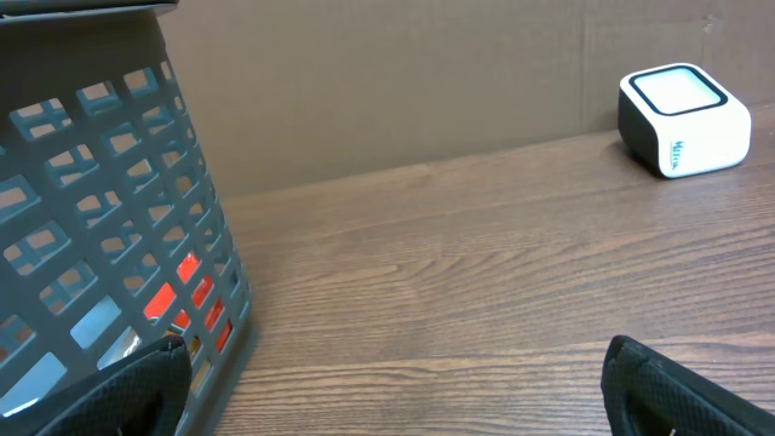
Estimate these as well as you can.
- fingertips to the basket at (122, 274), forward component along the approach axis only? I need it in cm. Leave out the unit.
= 10.2
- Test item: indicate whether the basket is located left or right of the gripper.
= left
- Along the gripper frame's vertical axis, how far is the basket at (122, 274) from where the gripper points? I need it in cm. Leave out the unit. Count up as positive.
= -4.5
